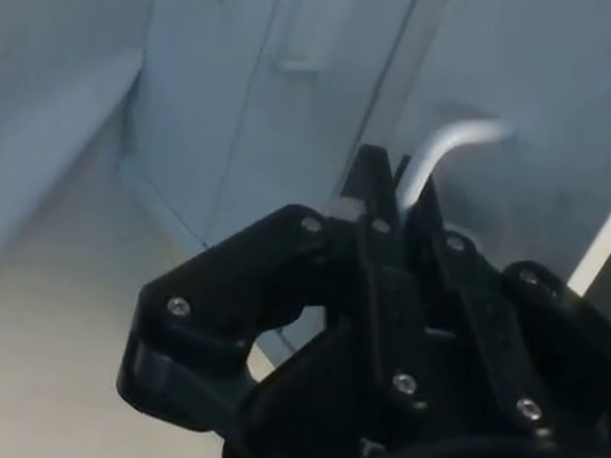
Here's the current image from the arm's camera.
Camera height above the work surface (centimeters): 40.6
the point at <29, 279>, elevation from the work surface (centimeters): 0.0
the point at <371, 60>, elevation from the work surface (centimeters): 16.5
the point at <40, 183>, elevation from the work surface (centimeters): 1.9
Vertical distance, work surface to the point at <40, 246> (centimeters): 0.0
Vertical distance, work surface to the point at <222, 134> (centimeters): 8.7
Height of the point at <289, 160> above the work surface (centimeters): 13.8
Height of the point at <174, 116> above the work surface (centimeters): 4.2
